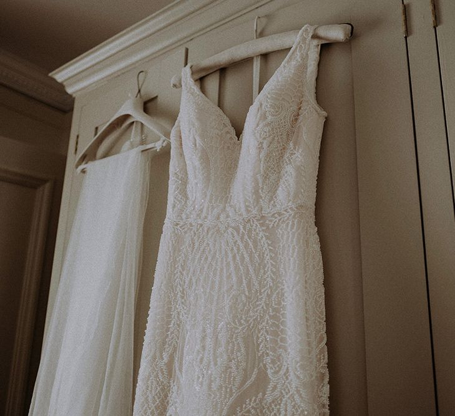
Can u tell how long the wooden hanger @ (263, 49) is
Answer in feet.
Around 1.4 feet.
wondering how long the brass hinge @ (404, 20) is
Answer in feet.
Around 0.2 feet.
Checking: how far is the wooden hanger @ (263, 49) from the brass hinge @ (404, 20)? Answer in feet.
Around 1.0 feet.
